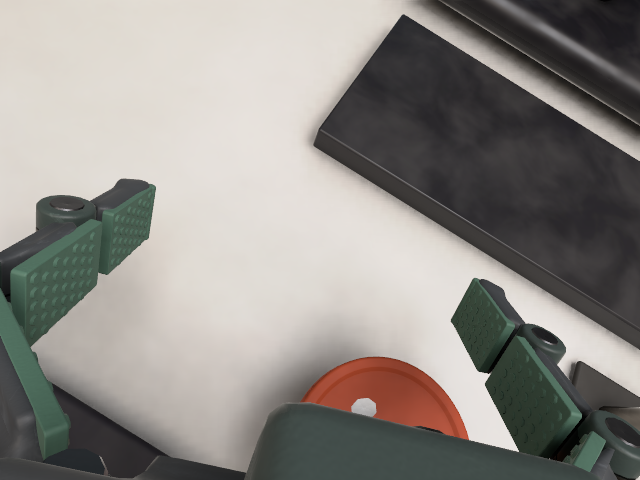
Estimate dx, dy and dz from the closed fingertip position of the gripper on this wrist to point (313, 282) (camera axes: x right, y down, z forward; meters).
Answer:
(-0.002, 0.021, 0.093)

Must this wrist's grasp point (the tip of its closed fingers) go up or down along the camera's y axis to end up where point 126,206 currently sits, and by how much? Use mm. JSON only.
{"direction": "up", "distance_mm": 19}

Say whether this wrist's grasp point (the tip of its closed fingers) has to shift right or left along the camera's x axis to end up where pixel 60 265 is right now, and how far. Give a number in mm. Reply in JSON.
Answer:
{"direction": "left", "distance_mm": 65}

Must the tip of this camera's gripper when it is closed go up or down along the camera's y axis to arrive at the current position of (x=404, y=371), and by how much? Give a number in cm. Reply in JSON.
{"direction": "down", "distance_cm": 5.8}

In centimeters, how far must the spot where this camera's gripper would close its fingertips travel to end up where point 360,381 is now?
6.9

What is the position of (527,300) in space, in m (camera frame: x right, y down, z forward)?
(0.154, 0.045, 0.296)

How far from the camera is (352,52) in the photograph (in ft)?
1.125

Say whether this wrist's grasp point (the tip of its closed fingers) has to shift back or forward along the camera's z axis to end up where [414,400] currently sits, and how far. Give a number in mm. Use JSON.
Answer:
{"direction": "forward", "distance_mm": 25}

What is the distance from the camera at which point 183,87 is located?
11.62 inches

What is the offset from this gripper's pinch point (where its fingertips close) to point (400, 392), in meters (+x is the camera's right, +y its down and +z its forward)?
(0.042, 0.068, 0.025)

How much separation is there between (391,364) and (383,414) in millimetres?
24

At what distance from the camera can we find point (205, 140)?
28.4 cm

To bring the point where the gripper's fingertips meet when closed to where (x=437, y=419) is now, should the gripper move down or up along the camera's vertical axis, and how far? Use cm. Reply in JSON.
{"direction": "down", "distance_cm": 8.1}

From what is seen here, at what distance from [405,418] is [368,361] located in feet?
0.104

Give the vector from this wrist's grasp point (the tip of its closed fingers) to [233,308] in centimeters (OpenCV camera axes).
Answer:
(-5.1, 3.5, 7.6)

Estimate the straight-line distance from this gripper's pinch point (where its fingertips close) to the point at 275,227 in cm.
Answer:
10.6

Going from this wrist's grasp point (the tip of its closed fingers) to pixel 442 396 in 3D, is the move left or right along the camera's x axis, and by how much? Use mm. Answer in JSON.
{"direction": "right", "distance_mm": 64}

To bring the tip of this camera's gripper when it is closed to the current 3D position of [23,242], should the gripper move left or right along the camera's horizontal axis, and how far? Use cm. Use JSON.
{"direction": "left", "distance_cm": 7.5}

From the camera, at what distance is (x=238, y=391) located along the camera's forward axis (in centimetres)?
23.3

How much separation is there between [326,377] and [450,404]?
0.064m
